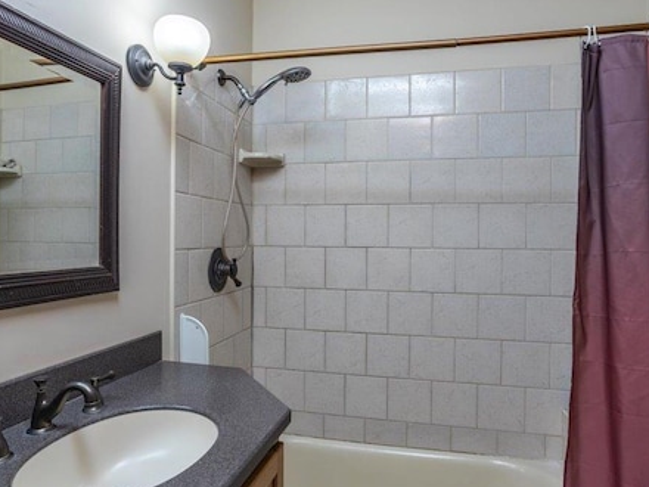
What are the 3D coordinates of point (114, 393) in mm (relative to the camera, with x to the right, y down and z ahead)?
(-556, 396, 1144)

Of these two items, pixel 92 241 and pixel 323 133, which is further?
pixel 323 133

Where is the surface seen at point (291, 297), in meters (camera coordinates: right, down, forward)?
(-0.16, 0.27, 2.15)

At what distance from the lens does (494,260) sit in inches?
75.7

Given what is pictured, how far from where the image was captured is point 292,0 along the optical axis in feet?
7.13

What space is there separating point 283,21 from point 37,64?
4.70 feet

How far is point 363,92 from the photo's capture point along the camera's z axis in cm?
205

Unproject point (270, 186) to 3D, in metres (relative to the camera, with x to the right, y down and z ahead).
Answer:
(-0.27, -0.28, 2.16)

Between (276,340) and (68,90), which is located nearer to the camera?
(68,90)

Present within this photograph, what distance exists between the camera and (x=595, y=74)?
45.9 inches

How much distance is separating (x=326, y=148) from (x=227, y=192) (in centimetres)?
53

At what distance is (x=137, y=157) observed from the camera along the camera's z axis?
1.36 metres

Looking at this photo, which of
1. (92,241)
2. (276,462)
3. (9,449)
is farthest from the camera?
(92,241)

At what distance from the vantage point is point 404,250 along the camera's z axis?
201 centimetres

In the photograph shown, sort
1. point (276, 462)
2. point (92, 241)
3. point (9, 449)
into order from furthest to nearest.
point (92, 241) > point (276, 462) > point (9, 449)

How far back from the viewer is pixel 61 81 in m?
1.10

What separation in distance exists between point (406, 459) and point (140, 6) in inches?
80.4

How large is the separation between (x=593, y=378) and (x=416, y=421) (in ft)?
3.42

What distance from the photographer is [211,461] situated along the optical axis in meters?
0.79

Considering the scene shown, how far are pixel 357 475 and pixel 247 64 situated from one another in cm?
202

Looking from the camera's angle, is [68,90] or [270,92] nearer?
[68,90]

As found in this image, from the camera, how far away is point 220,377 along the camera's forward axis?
4.14 feet

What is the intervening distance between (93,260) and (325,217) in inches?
44.2
